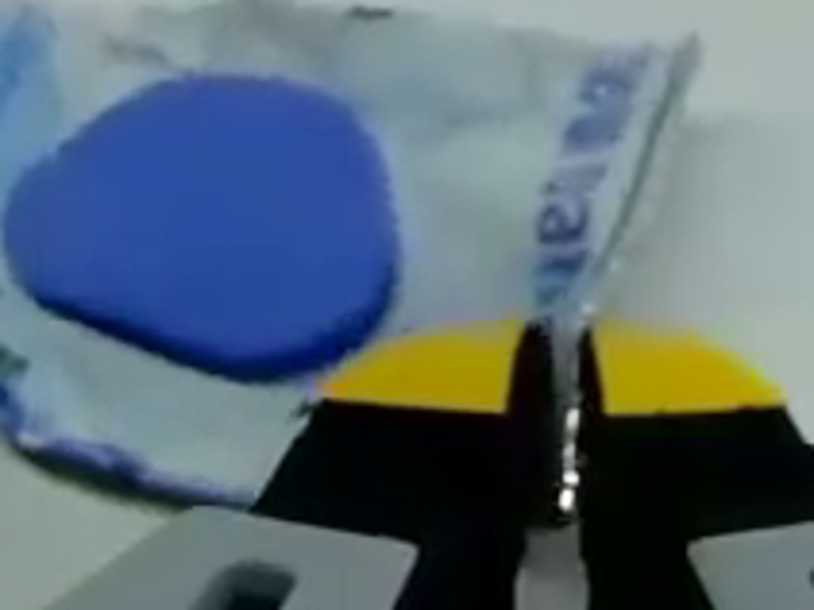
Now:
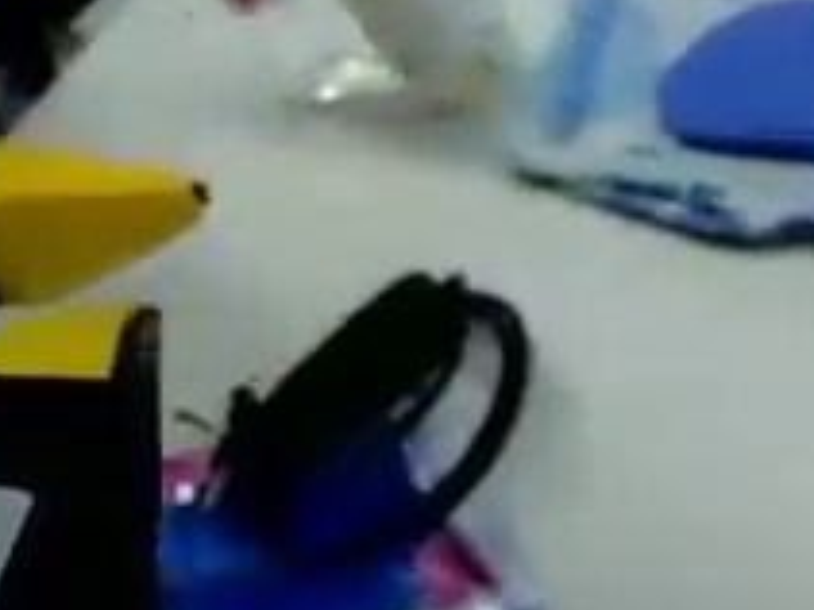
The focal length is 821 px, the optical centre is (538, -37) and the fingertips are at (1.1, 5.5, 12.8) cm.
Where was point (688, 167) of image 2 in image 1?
[13, 325]
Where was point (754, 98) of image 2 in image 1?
[109, 240]
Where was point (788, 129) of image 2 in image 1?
[139, 300]
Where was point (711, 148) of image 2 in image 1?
[50, 306]
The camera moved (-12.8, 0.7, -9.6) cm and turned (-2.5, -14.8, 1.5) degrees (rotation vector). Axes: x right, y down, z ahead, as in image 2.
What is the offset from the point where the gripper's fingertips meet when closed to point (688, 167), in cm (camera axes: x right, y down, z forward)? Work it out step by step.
Same point in image 1: (13, 325)
Lens distortion: too large to triangulate
Estimated depth ≈ 27.1 cm
Right of the camera ≈ 5.1 cm
Down from the camera ≈ 7.0 cm
Offset = (right, down, depth) − fingertips = (5.1, 7.0, 27.1) − (1.1, 5.5, 12.8) = (4.0, 1.5, 14.3) cm
Would the fingertips close on that exact spot? no
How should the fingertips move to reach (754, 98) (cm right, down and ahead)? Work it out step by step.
Same point in image 1: (109, 240)
Lens distortion: too large to triangulate
Estimated depth ≈ 27.9 cm
Right of the camera ≈ 7.6 cm
Down from the camera ≈ 4.7 cm
Offset = (right, down, depth) − fingertips = (7.6, 4.7, 27.9) − (1.1, 5.5, 12.8) = (6.5, -0.8, 15.1) cm
Would the fingertips close on that exact spot? no
